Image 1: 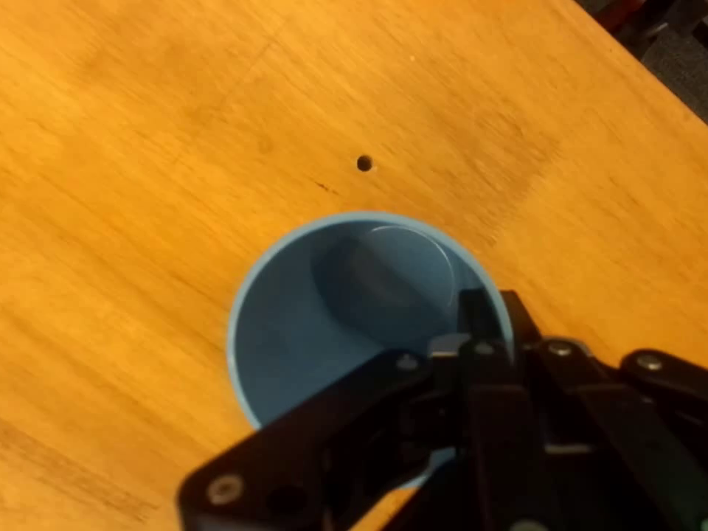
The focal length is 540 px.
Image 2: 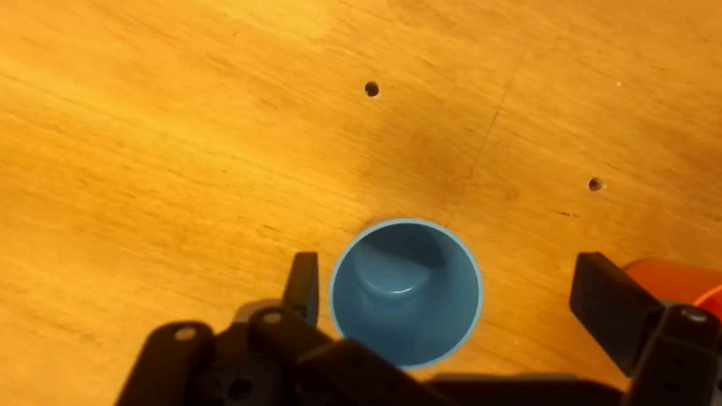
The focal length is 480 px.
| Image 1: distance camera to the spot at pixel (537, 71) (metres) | 0.324 |
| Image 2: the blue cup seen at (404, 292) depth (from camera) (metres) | 0.330 |
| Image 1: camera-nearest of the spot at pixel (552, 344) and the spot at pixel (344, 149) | spot at pixel (552, 344) |
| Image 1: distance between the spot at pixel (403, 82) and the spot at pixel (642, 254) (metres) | 0.187 |
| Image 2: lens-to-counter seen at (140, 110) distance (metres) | 0.322 |
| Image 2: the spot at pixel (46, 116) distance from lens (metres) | 0.324 |
